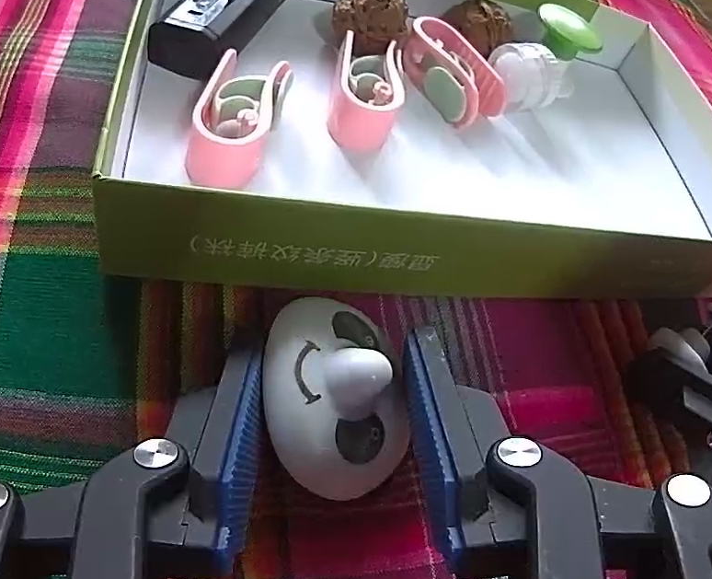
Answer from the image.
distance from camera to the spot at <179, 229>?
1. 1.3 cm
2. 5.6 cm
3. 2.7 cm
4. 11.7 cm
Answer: 4.
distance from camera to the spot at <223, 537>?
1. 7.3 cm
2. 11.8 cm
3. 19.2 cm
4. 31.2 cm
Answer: 1.
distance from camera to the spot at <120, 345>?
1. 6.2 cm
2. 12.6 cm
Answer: 2.
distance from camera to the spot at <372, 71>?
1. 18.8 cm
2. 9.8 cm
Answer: 1.
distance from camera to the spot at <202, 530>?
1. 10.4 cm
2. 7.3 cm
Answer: 2.
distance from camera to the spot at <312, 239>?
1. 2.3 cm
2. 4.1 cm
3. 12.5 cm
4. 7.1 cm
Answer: 3.
